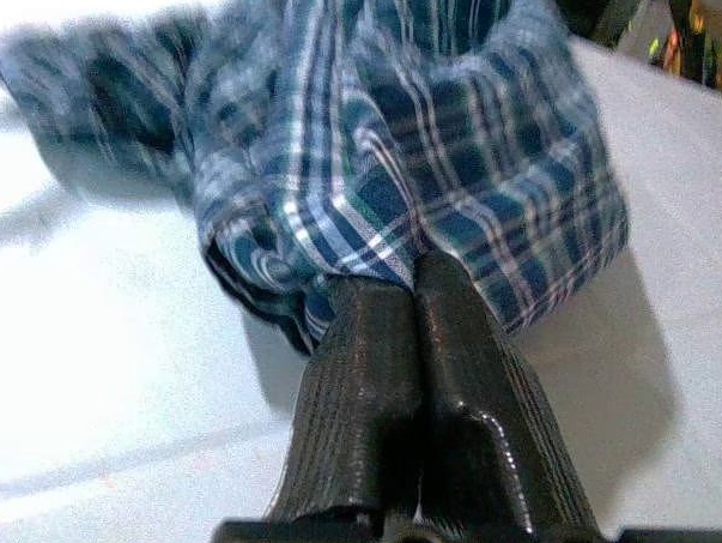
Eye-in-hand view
Query: What is the distance between the camera and the surface at (59,452)?
Result: 116 mm.
Query: Depth reading at the cloth located at (378,137)?
Result: 112 mm.
Query: Less than 310 mm between the lens and the surface at (256,157)?
Result: Yes.
Query: Figure out whether the surface at (465,67) or the surface at (704,409) is nearer the camera.
Result: The surface at (465,67).
Query: Is the surface at (661,201) less than 120 mm away from where the picture was taken?
Result: No.
Query: What distance separates the surface at (8,264) from the camera?
Result: 149 mm.
Query: What's the depth of the surface at (606,412) in this frame?
Result: 165 mm.
